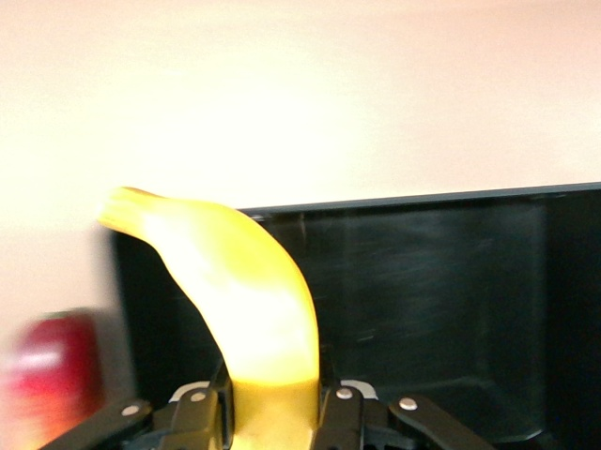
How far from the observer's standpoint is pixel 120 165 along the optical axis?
29.3 centimetres

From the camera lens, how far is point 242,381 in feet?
0.395

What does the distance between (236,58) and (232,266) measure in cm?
22.5

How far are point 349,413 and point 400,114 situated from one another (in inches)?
9.67

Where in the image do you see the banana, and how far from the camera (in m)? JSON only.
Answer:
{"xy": [239, 300], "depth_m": 0.115}

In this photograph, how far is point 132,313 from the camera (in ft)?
1.006

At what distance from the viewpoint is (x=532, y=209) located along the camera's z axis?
0.989ft

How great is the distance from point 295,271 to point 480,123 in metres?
0.245

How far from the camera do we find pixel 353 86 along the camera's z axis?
28.8 centimetres

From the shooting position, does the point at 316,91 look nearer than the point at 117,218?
No

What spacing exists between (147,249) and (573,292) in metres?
0.348

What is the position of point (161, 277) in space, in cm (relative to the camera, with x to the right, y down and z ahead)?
(-11.9, 4.0, 30.4)

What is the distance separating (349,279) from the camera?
1.002ft

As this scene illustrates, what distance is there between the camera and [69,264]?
0.992 ft

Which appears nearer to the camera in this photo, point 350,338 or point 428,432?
point 428,432

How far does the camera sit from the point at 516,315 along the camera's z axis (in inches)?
12.25

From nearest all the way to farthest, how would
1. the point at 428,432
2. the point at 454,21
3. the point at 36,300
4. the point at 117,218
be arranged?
the point at 428,432, the point at 117,218, the point at 454,21, the point at 36,300

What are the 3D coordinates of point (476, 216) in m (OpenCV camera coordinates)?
(0.144, -0.011, 0.301)
